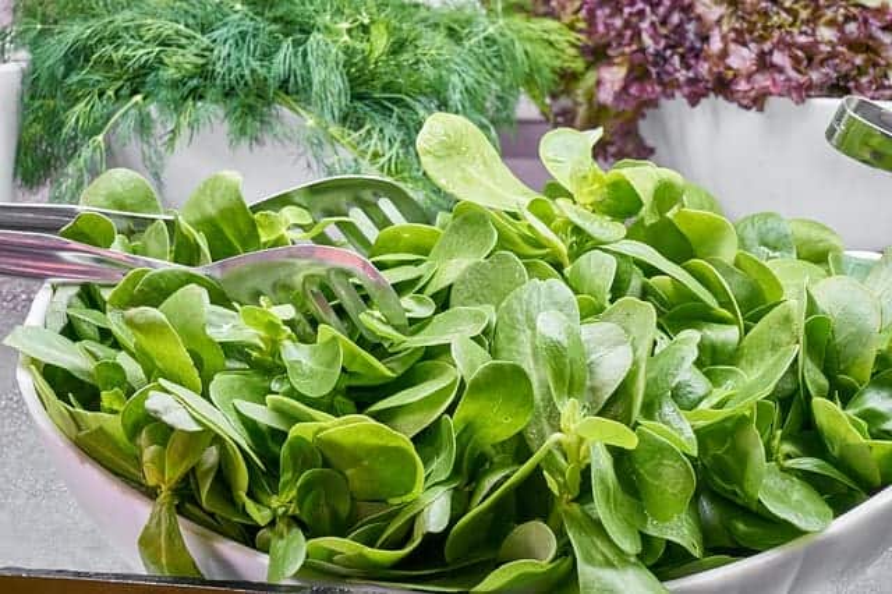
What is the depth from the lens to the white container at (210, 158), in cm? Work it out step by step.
Opposite edges: (108, 165), (309, 147)
Actual size across the view ≈ 12.9 cm
Size in the image = √((309 − 108)² + (165 − 147)²) = 202 px
Focal length ≈ 2310 px
Distance = focal length × actual size / size in the image = 2310 × 12.9 / 202 = 147.5 cm
